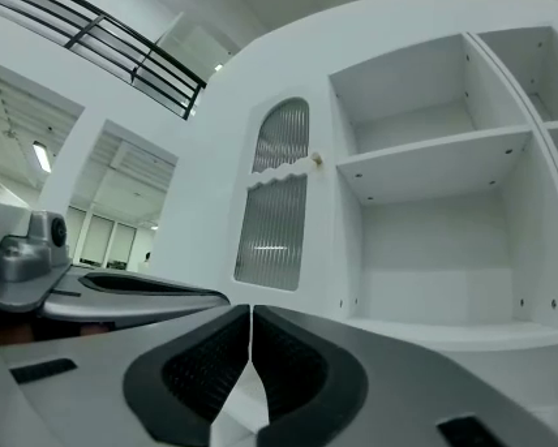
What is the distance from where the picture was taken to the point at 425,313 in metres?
0.404

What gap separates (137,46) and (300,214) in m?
2.749

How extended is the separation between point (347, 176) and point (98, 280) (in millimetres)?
456

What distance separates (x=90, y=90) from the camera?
996 mm

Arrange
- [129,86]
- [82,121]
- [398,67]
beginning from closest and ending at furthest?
[398,67], [82,121], [129,86]

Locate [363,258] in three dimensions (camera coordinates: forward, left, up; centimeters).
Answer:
(53.5, -23.4, -9.8)

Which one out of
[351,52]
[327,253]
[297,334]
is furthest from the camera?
[351,52]

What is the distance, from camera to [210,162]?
4.176 ft

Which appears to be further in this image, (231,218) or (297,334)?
(231,218)

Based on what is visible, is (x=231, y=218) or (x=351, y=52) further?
(x=351, y=52)

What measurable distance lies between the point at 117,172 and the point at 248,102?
231.8cm

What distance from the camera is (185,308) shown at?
0.088 metres

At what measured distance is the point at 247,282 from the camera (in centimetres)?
43.8

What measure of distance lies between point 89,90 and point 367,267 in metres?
2.214

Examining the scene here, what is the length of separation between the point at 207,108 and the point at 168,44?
1875mm

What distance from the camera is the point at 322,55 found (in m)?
0.906

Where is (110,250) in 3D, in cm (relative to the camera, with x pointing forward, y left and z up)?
(463.6, 497.3, -88.3)

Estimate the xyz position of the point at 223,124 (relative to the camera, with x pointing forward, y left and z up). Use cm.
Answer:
(136.1, 41.0, 75.8)

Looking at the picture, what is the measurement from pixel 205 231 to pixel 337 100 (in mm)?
883

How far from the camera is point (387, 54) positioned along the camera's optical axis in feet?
1.294

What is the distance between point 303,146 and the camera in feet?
1.493

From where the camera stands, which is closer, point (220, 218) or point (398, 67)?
point (398, 67)

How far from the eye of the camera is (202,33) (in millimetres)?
2177
